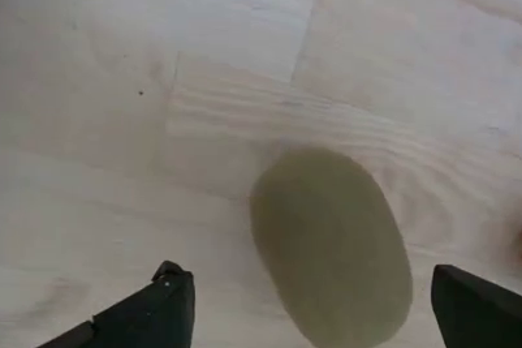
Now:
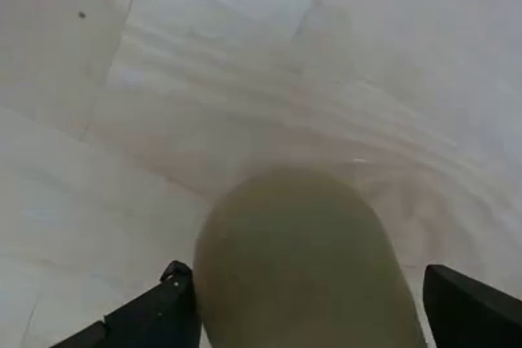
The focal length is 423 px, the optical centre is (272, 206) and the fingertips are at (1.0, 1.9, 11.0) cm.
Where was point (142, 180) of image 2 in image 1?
[198, 200]
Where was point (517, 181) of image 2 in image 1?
[459, 152]
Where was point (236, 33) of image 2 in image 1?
[250, 86]
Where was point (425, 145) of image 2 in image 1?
[393, 139]
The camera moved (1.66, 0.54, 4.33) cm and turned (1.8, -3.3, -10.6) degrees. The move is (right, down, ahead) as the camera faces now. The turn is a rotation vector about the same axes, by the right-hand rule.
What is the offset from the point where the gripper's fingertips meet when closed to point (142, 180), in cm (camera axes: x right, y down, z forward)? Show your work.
Match in image 1: (198, 200)
Lens distortion: small
With the camera's turn undone = (198, 200) rotated by (-1.8, 3.3, 10.6) degrees = (224, 202)
Parallax in x = 224 - 142 = 82 px
Pixels from centre = 224 - 272 = -48 px
Depth = (focal length * move right - pixels from centre * move ahead) / parallax = (423 * 1.66 - (-48) * 4.33) / 82 = (702.18 - (-207.84)) / 82 = 910.02 / 82 = 11.1 cm
Right of the camera = (x - centre x) * depth / focal length = (142 - 272) * 11.1 / 423 = -3.4 cm
Down from the camera = (y - centre y) * depth / focal length = (180 - 206) * 11.1 / 423 = -0.7 cm
From the fingertips = (right, down, depth) - fingertips = (-3.4, -0.7, 11.1) - (1.0, 1.9, 11.0) = (-4.4, -2.6, 0.1) cm
Between the fingers? no
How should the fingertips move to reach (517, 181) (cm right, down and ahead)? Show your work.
Match in image 1: (459, 152)
Lens distortion: small
With the camera's turn undone = (459, 152) rotated by (-1.8, 3.3, 10.6) degrees = (494, 203)
Parallax in x = 494 - 517 = -23 px
Pixels from centre = 494 - 272 = 222 px
Depth = (focal length * move right - pixels from centre * move ahead) / parallax = (423 * 1.66 - 222 * 4.33) / (-23) = (702.18 - 961.26) / (-23) = -259.08 / (-23) = 11.3 cm
Right of the camera = (x - centre x) * depth / focal length = (517 - 272) * 11.3 / 423 = 6.5 cm
Down from the camera = (y - centre y) * depth / focal length = (181 - 206) * 11.3 / 423 = -0.7 cm
From the fingertips = (right, down, depth) - fingertips = (6.5, -0.7, 11.3) - (1.0, 1.9, 11.0) = (5.5, -2.6, 0.3) cm
Between the fingers? no
